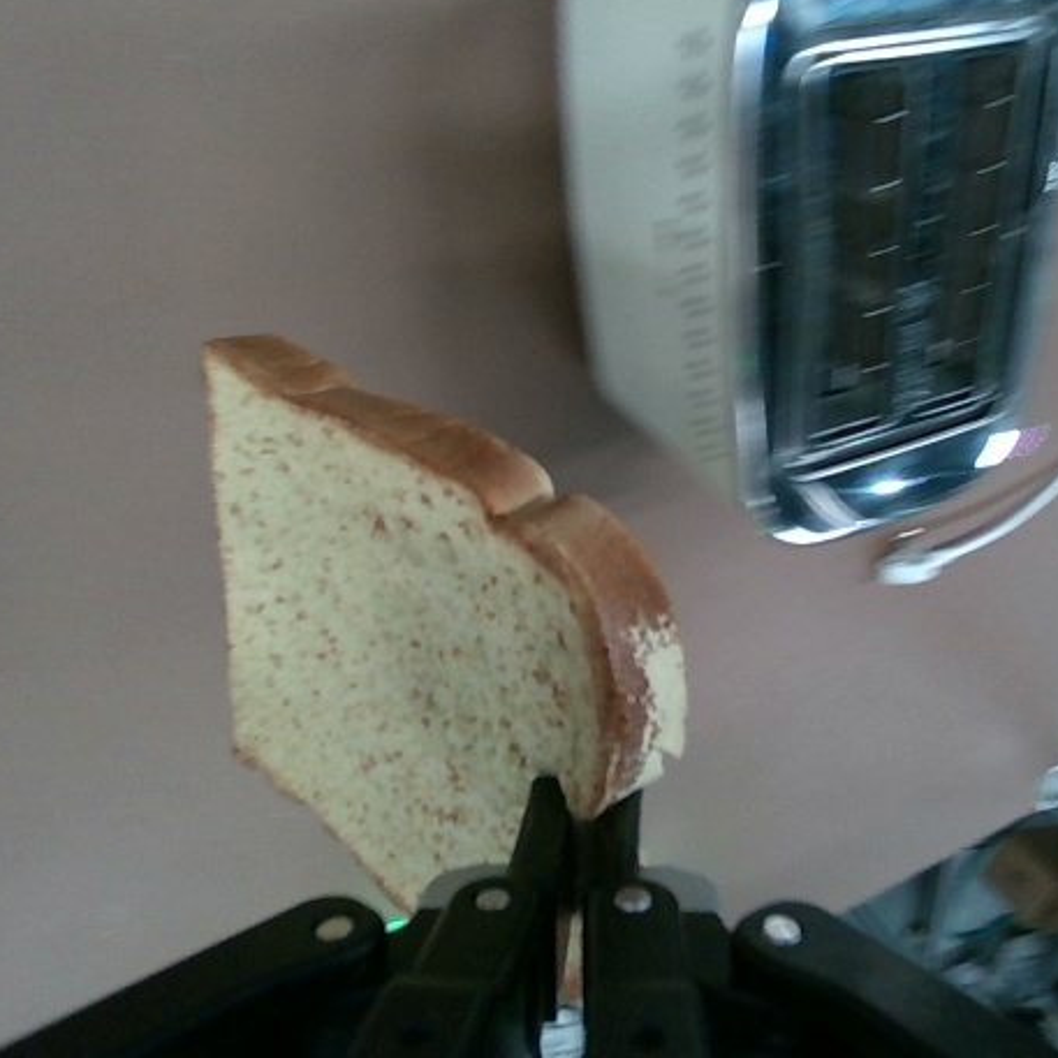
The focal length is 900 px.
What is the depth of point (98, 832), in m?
0.496
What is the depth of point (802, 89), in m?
0.288
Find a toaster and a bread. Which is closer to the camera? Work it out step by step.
Toaster: at (820, 165), depth ≈ 30.5 cm
Bread: at (450, 630), depth ≈ 15.9 cm
Comparison: 15.9 < 30.5
Answer: bread
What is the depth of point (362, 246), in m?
0.421
